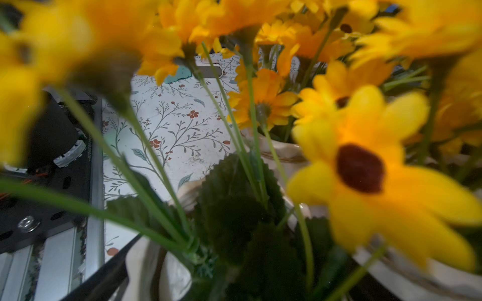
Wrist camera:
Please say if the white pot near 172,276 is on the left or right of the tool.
left
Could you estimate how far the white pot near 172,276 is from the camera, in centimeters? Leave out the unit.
7.2
